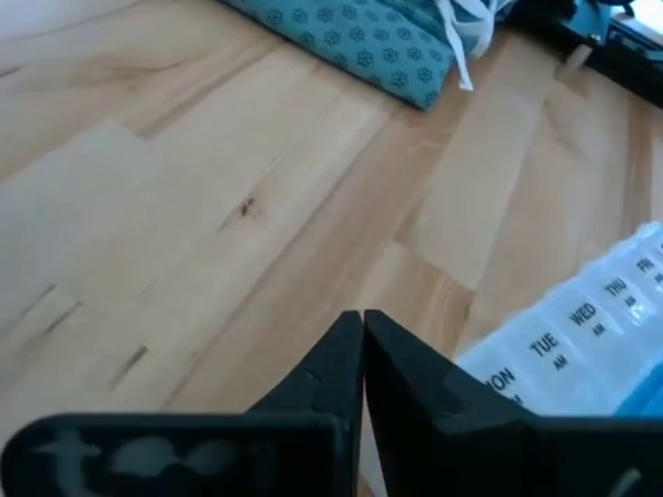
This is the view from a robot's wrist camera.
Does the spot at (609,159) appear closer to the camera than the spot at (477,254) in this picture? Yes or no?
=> No.
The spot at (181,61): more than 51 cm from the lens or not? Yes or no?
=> No.
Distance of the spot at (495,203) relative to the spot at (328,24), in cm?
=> About 14.1 cm.
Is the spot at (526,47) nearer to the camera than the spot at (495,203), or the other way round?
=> The spot at (495,203).
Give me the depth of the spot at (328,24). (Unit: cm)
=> About 26.1 cm.
